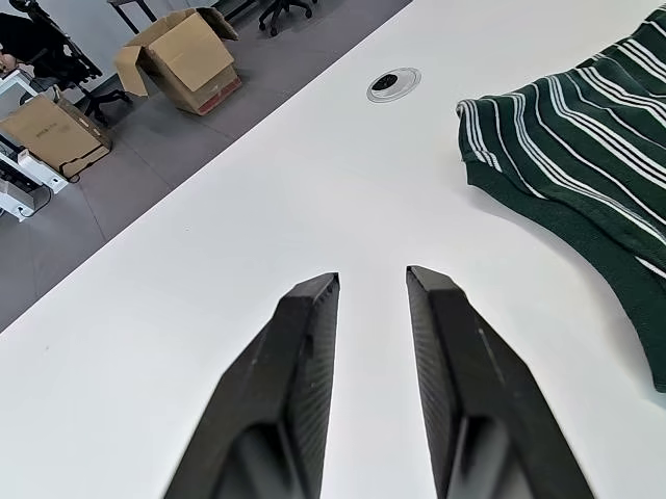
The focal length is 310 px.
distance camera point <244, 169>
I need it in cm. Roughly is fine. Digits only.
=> 39
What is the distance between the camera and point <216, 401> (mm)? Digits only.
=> 58
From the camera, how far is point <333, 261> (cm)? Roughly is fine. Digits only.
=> 26
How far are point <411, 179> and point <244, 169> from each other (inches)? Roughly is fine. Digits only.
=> 8
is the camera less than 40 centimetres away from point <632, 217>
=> yes
